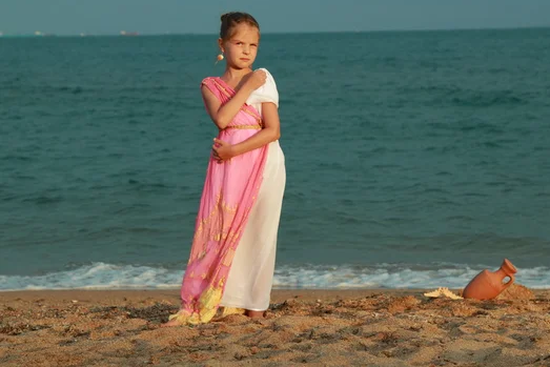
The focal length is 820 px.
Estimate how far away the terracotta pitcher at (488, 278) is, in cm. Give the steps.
Endpoints: (464, 298), (510, 260)
Actual size ≈ 42.5 cm
Size in pixels = sqrt((510 - 464)^2 + (298 - 260)^2) = 60 px
Distance from the camera = focal length * actual size / size in pixels = 820 * 42.5 / 60 = 580.8 cm
